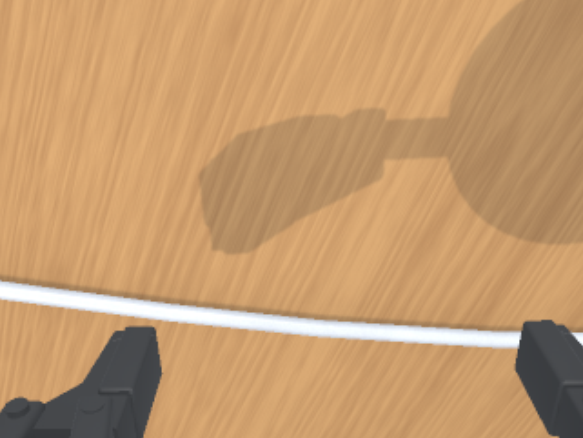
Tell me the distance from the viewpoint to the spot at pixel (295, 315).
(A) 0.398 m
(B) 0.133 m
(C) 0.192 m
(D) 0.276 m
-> C
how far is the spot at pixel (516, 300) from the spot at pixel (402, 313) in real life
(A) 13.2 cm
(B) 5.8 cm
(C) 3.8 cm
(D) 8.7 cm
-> C
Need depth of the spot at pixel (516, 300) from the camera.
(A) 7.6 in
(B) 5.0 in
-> A
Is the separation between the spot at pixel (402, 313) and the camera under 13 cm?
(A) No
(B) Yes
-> A
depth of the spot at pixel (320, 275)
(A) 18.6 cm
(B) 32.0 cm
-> A
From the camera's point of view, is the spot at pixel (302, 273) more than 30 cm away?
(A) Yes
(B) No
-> B
